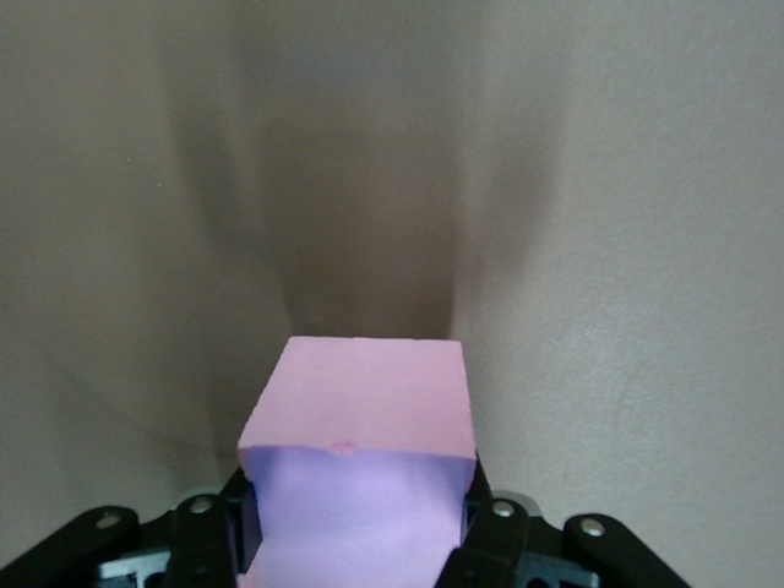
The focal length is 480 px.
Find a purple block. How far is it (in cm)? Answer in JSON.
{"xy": [358, 456], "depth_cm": 12.1}
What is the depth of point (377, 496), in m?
0.126
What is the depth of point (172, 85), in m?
0.185
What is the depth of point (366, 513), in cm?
12.8
